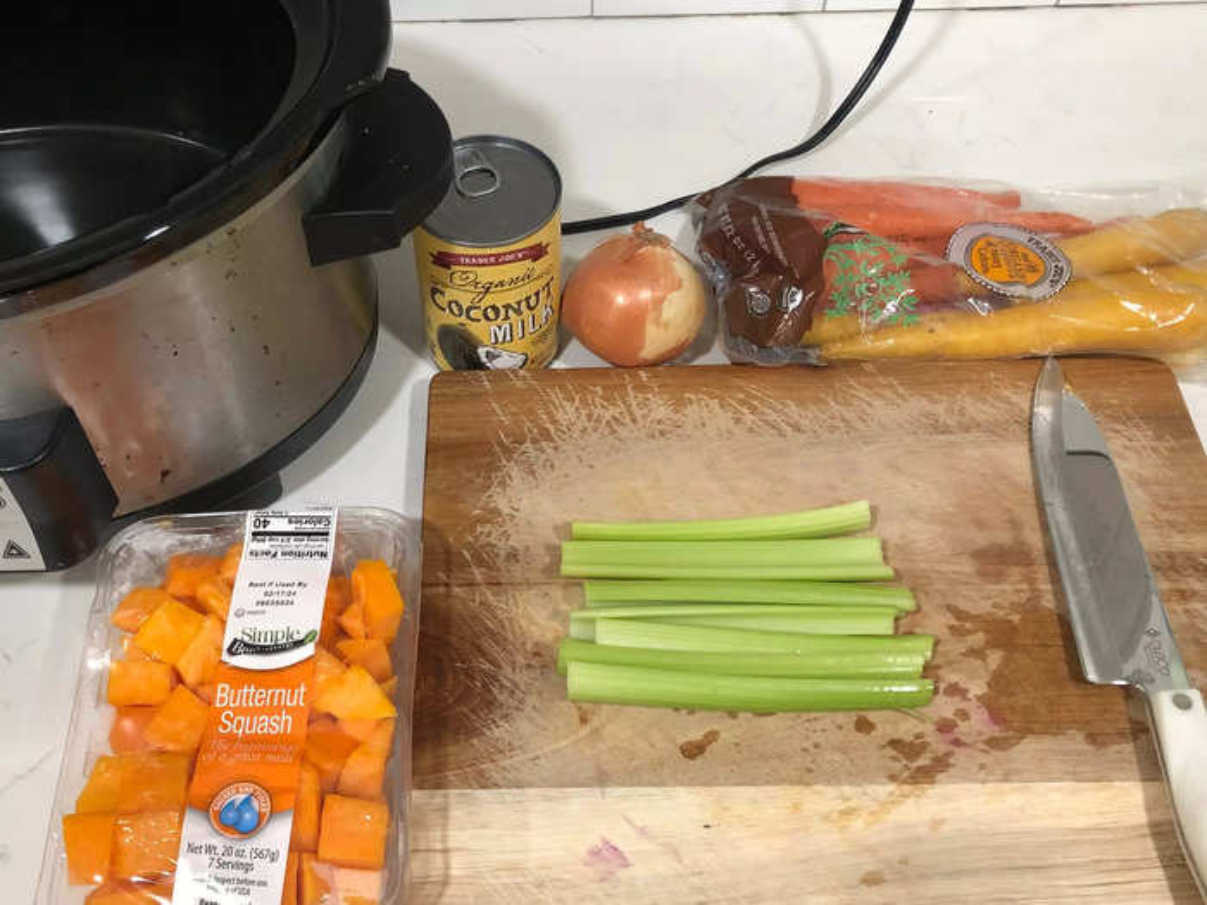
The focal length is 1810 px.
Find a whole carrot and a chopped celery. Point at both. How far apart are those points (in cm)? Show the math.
Whole carrot: pixel (945, 219), depth ≈ 104.6 cm
Chopped celery: pixel (744, 662), depth ≈ 89.2 cm
Offset in the image plane ≈ 27.0 cm
Depth offset = 104.6 - 89.2 = 15.4 cm
Straight-line distance = √(offset in the image plane² + depth offset²) = √(27.0² + 15.4²) = 31.1 cm
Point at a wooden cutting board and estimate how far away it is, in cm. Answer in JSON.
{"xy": [794, 780], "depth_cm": 85.8}
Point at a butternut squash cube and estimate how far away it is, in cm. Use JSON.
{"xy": [354, 697], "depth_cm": 83.3}
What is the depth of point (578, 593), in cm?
91.8
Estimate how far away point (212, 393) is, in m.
0.853
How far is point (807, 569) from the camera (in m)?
0.924
